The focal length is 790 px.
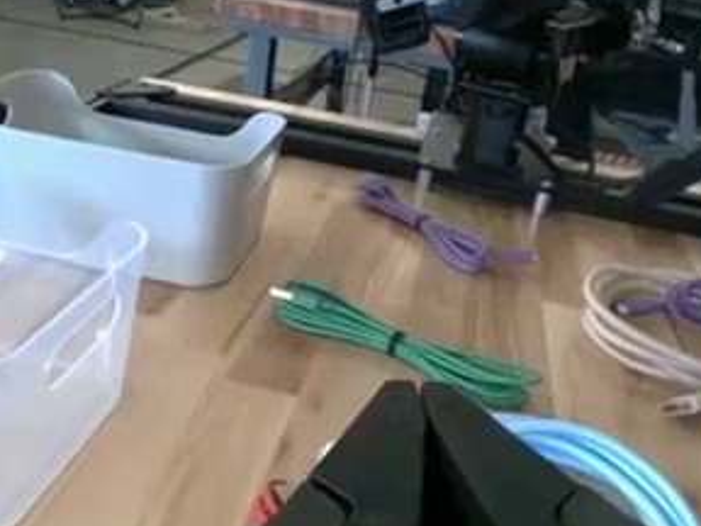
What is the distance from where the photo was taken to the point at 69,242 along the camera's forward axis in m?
0.48

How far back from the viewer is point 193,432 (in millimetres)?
360

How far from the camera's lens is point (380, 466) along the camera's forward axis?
0.08 meters

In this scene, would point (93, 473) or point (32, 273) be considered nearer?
point (93, 473)

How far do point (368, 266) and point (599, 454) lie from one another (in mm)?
232

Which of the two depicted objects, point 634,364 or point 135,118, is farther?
point 135,118

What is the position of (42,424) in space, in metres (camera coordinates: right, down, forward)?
(-0.116, 0.061, 0.293)

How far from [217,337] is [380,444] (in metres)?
0.36

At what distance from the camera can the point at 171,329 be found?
436 mm

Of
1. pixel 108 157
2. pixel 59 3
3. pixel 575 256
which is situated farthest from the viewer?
pixel 59 3

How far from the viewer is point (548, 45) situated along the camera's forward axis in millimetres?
658

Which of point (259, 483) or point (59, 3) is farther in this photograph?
point (59, 3)

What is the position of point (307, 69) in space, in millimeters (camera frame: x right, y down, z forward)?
(-126, -564, 2332)

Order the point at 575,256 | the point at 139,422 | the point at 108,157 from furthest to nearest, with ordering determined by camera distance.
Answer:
the point at 575,256 > the point at 108,157 > the point at 139,422

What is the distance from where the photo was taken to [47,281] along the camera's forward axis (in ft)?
1.29

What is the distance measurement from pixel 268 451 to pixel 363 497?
0.965ft

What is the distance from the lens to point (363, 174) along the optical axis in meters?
0.73

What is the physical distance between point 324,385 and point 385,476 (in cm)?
33.6

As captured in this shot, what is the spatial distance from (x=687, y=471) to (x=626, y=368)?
92mm

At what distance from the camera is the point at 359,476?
0.247ft

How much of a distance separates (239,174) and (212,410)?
0.14m

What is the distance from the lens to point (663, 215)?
718 millimetres

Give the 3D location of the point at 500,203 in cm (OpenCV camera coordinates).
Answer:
(13.4, -5.3, 71.1)
